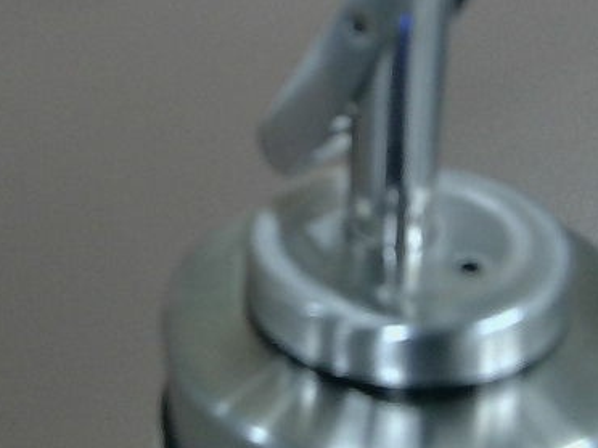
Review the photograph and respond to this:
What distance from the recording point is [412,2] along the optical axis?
0.16 meters

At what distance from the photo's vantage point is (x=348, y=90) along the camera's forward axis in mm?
185

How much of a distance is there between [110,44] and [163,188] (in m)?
0.08

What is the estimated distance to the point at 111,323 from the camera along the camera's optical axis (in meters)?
0.34

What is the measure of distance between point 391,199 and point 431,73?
0.04 meters

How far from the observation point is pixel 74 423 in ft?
1.06

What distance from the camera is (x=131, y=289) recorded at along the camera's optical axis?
1.115ft

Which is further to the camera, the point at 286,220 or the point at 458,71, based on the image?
the point at 458,71

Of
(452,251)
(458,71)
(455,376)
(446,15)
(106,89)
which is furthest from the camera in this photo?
(458,71)

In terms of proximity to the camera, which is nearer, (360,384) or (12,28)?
(360,384)

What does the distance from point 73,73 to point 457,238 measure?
0.23 m

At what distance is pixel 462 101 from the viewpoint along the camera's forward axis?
0.39 m

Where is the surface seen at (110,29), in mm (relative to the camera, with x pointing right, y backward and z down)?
(-95, -372, -98)

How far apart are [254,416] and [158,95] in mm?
214

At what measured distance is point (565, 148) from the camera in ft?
1.28

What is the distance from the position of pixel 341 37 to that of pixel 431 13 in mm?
23

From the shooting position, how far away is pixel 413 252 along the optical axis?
8.19 inches

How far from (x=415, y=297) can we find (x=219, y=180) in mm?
181

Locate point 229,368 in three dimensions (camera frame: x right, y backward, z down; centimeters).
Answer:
(-1.9, -20.6, 4.0)

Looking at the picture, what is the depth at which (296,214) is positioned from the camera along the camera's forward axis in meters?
0.22

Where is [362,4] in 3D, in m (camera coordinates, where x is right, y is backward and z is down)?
(0.015, -0.169, -0.051)

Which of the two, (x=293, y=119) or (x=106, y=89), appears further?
(x=106, y=89)

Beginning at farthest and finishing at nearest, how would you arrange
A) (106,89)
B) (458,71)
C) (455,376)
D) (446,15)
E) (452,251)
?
(458,71), (106,89), (452,251), (455,376), (446,15)
